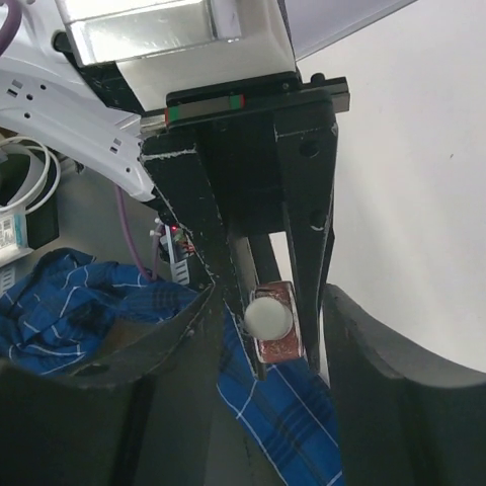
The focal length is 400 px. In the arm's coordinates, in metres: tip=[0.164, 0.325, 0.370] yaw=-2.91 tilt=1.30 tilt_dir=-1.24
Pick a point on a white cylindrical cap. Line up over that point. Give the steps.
White cylindrical cap: pixel (267, 318)
Spot straight below the gripper: (274, 296)
Gap right in the picture ≈ -0.004 m
Gap up in the picture ≈ -0.007 m
Picture right, in the arm's axes = (cos(yaw), sin(yaw)) = (cos(-2.91), sin(-2.91)) = (-0.973, -0.230)
Picture up, in the arm's axes = (-sin(yaw), cos(yaw)) = (0.230, -0.973)
Move = gap right × picture right + gap up × picture up = -0.004 × (-0.973, -0.230) + (-0.007) × (0.230, -0.973) = (0.002, 0.008) m
Target = tip + move = (0.164, 0.325) + (0.002, 0.008) = (0.166, 0.333) m
Length of the move = √(0.002² + 0.008²) = 0.008 m
Lined up before moving (within 0.02 m)? 0.008 < 0.02, so yes
